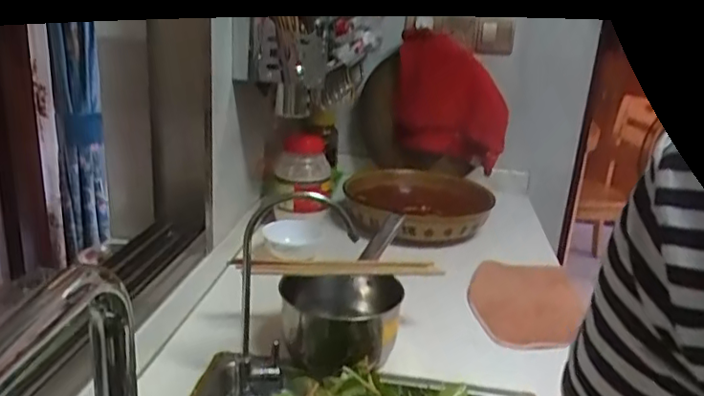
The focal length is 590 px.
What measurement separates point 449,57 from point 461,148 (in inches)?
8.78

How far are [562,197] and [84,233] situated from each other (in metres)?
1.522

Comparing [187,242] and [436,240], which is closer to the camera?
[187,242]

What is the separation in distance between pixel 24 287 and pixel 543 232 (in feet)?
3.774

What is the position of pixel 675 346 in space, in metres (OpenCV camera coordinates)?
(0.144, 0.066, 0.263)

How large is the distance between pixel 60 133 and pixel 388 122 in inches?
37.95

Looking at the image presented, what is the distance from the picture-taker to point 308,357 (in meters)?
0.767

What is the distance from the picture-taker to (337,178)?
1.403 m

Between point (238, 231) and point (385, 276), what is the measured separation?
0.352 meters

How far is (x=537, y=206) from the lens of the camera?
146.1cm

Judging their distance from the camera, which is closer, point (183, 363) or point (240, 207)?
point (183, 363)

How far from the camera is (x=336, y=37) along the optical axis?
3.539 feet

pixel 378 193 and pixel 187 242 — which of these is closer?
pixel 187 242

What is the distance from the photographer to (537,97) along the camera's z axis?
1392 mm

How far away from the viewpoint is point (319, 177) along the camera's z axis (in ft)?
3.757

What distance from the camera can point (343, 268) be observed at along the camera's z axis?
32.33 inches

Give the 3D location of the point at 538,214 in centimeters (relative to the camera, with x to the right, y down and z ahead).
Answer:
(46.1, 4.1, 146.6)

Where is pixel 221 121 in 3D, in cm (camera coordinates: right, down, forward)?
(-19.7, -11.5, 89.2)

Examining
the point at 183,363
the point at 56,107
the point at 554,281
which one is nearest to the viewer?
the point at 183,363

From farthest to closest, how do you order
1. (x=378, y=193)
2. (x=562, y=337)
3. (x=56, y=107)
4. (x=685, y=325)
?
(x=56, y=107), (x=378, y=193), (x=562, y=337), (x=685, y=325)

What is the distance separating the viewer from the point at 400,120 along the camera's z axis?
136.0 centimetres

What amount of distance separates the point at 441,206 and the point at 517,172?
0.248 m

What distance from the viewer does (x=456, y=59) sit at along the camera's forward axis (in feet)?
4.612
